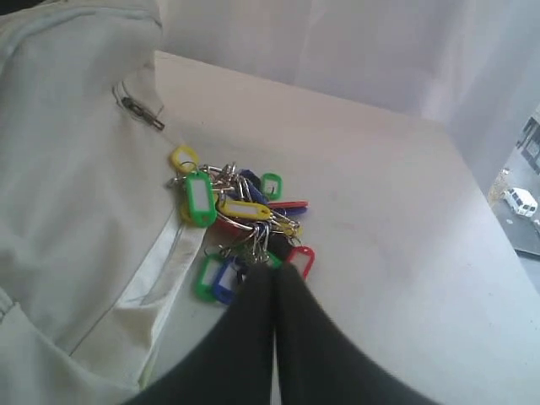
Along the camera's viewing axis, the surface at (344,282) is 36.0 centimetres out.
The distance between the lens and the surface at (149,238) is 28.7 centimetres.
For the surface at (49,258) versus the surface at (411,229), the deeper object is the surface at (411,229).
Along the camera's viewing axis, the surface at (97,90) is 29.5 centimetres out.
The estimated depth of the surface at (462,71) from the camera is 71.3 centimetres.
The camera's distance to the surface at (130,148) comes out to 33.4 centimetres.
